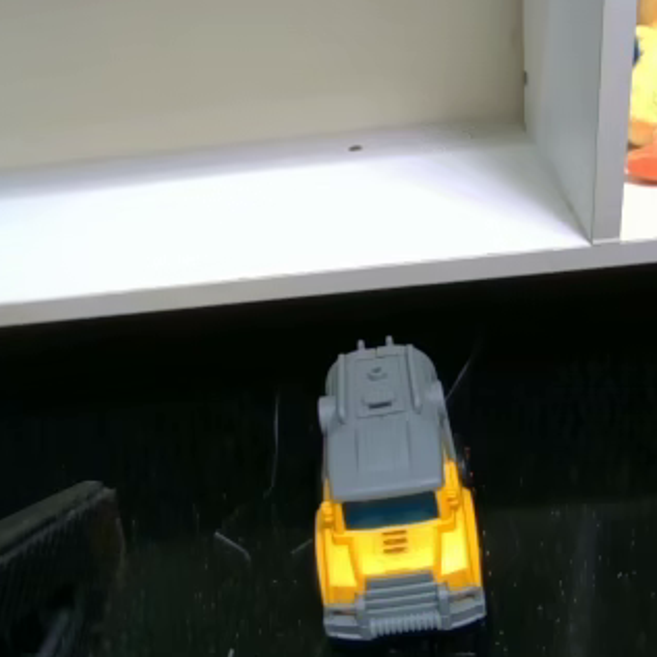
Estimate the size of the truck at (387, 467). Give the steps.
Physical size ≈ 11.0 cm
Edges: (373, 349), (407, 630)
Apparent size = √((407 − 373)² + (630 − 349)²) = 283 px
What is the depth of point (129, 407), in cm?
38.3
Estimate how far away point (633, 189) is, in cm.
32.3
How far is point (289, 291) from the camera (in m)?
0.300
